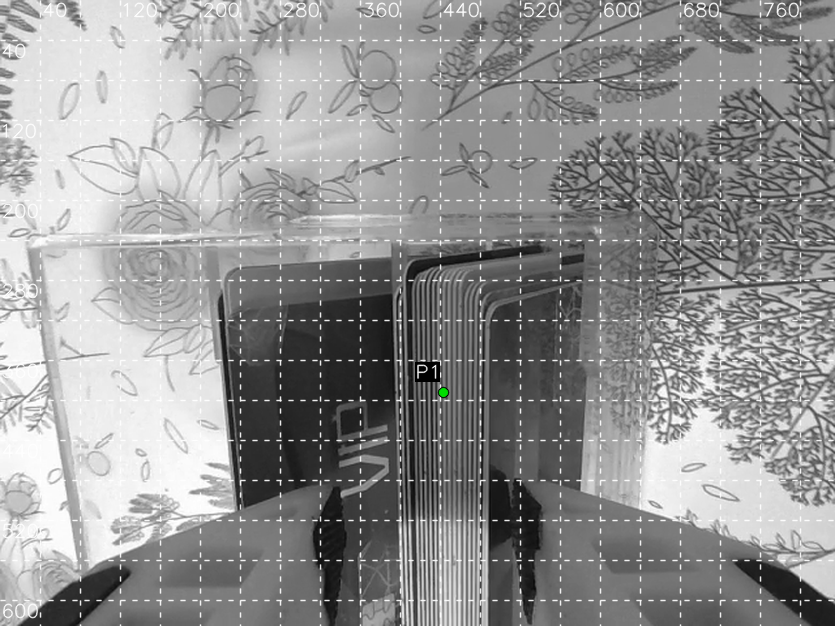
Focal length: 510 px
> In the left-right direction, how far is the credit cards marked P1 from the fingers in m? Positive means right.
0.003
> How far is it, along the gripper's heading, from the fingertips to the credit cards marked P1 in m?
0.011
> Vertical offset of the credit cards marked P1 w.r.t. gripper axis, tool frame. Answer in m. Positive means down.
-0.018
